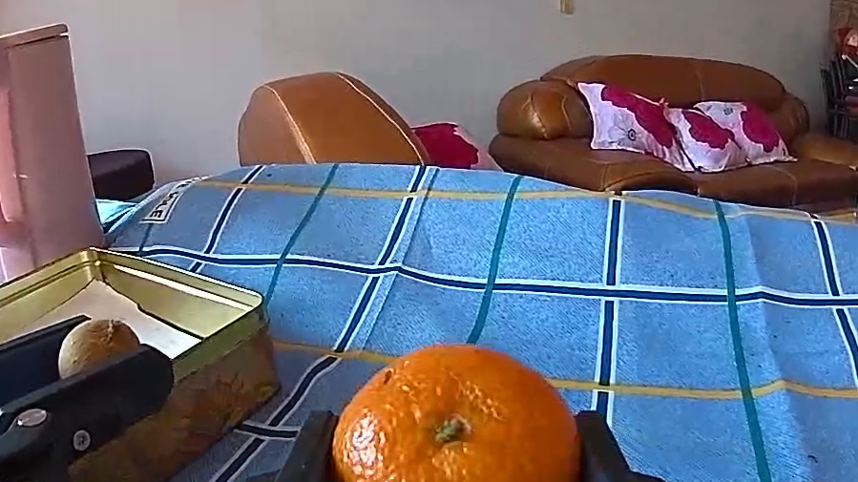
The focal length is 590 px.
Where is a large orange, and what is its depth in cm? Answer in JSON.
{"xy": [456, 453], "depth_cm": 9.2}
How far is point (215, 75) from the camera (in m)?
2.275
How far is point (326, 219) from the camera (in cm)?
44.8
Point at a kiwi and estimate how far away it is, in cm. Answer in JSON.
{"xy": [91, 342], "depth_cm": 13.8}
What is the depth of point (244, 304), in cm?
30.4
